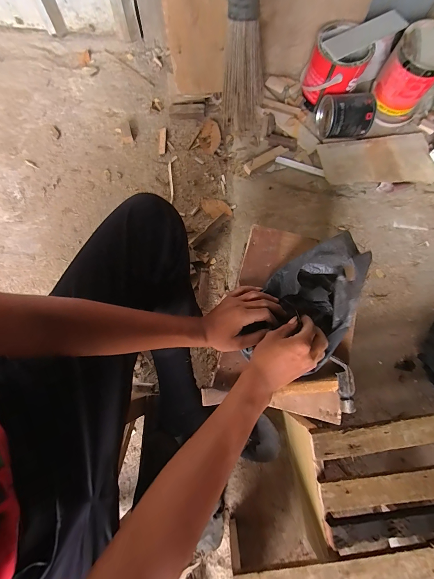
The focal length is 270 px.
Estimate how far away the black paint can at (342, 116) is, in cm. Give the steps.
Edges: (315, 115), (375, 115)
Physical size ≈ 17.0 cm
Size in the image = 375 - 315 = 60 px
Distance = focal length * physical size / size in the image = 270 * 17.0 / 60 = 76.5 cm
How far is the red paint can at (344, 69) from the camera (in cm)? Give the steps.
Edges: (344, 20), (314, 107)
Physical size ≈ 25.9 cm
Size in the image = sqrt((344 - 314)^2 + (107 - 20)^2) = 92 px
Distance = focal length * physical size / size in the image = 270 * 25.9 / 92 = 76.0 cm
